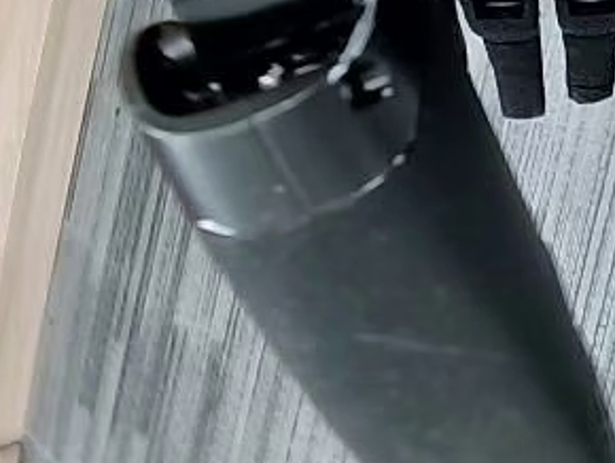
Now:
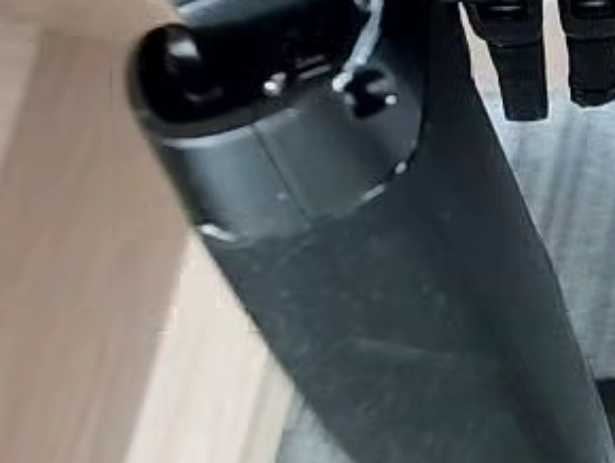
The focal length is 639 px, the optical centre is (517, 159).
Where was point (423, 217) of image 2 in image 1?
on the gripper
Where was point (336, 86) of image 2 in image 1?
moved
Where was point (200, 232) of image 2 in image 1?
on the gripper
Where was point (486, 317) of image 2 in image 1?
on the gripper
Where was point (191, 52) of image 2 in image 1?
on the gripper
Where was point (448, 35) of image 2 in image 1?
on the gripper
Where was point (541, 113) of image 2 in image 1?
on the gripper
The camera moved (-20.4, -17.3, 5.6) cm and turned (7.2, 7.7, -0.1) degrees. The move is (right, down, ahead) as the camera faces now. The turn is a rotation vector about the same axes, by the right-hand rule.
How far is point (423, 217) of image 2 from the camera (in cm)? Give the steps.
Same point in image 1: it moves with the camera, so can't triangulate
Depth: about 9.1 cm
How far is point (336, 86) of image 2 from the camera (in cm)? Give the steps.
Same point in image 1: it moved, so can't triangulate
Depth: about 7.8 cm
